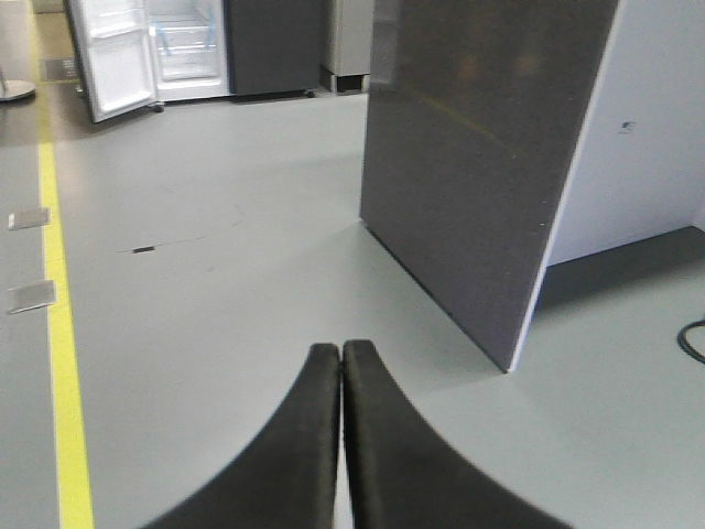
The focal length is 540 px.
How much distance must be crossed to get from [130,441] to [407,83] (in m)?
1.087

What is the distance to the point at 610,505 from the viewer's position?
105.3cm

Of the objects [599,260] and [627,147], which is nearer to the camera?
[627,147]

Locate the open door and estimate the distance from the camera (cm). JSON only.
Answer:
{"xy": [111, 60], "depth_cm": 233.9}

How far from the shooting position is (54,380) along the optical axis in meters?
1.247

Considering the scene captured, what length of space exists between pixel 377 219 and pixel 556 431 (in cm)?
84.0

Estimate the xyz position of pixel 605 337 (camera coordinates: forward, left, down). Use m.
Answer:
(1.458, -0.708, 0.256)

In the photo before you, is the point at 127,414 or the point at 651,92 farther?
the point at 651,92

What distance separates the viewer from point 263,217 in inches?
74.07

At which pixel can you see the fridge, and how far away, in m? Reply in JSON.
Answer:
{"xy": [188, 44], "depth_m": 2.679}

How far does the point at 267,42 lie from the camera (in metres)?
2.716

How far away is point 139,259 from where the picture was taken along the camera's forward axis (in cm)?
164.9

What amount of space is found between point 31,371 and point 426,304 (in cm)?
100.0

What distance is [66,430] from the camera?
3.740 feet

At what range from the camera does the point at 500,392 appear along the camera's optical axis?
1.276 m

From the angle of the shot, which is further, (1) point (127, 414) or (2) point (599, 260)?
(2) point (599, 260)

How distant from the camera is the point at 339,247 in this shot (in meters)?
1.749

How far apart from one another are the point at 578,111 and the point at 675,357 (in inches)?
31.33

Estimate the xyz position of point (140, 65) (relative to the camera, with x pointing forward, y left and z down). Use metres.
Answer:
(2.484, 0.899, -0.799)
